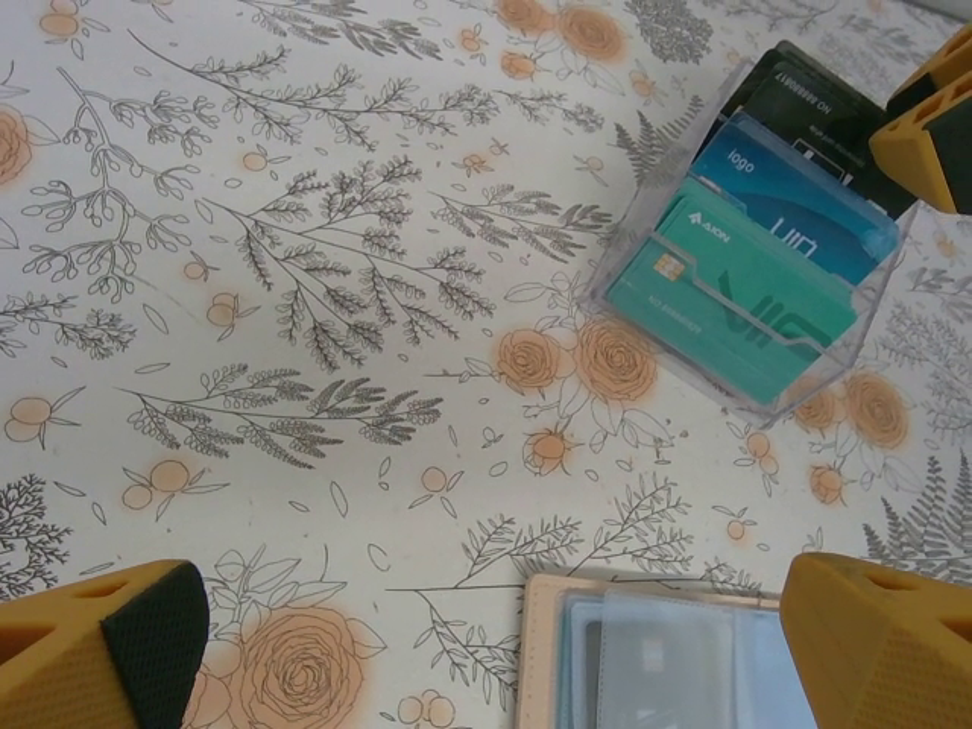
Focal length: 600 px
If the next step is grabbing the teal card near [729, 312], which way, left or right in the camera image, should the gripper head?

right

Seen from the wrist camera, if the teal card near [729, 312] were carried over to a box held by the gripper, which way would the teal card near [729, 312] move, left or right?

left

If each object's y is its pixel distance from the top edge of the image, which is nearer zero, the credit cards near [669, 669] or the teal card near [729, 312]?

the teal card

